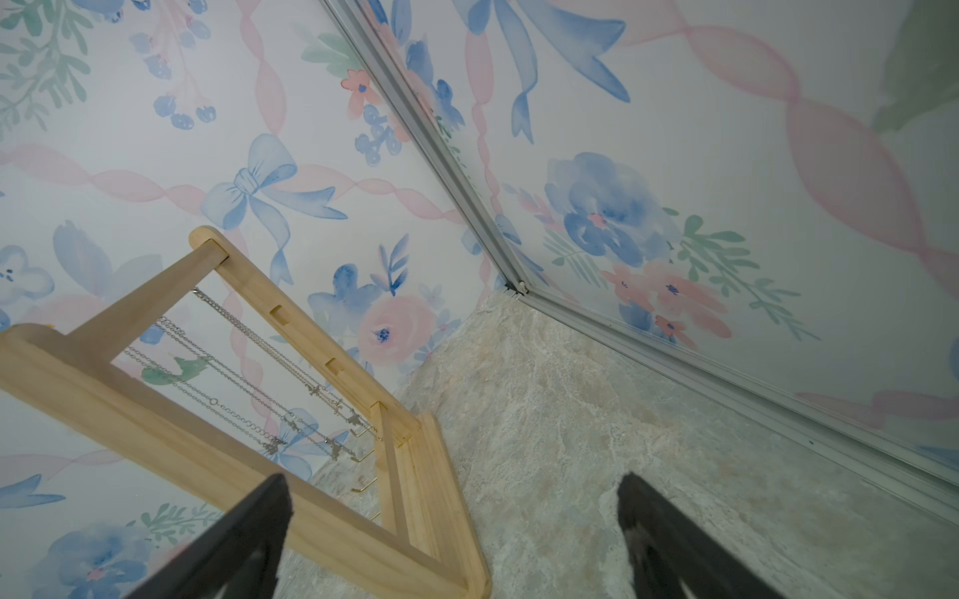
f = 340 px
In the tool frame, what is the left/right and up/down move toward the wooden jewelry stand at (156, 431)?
left 15.3 cm / down 4.3 cm
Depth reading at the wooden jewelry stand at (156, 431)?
16.9 cm
